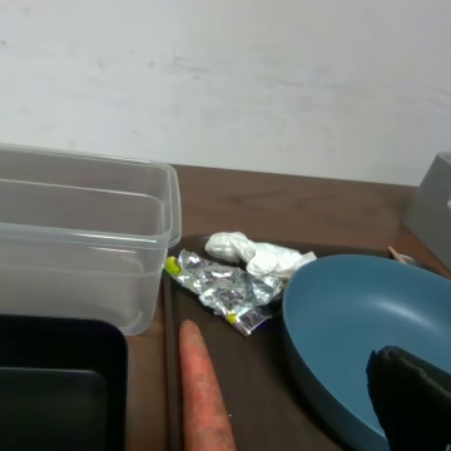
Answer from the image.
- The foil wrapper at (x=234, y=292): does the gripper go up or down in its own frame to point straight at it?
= down
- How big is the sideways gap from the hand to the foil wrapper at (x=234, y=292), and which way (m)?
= right: 0.048
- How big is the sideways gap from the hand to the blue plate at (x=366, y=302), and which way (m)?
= right: 0.169
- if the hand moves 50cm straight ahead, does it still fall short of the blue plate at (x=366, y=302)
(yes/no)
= no
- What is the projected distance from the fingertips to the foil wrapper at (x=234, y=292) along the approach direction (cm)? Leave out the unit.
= 21.8
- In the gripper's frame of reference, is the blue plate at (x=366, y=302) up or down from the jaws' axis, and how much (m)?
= down: 0.150
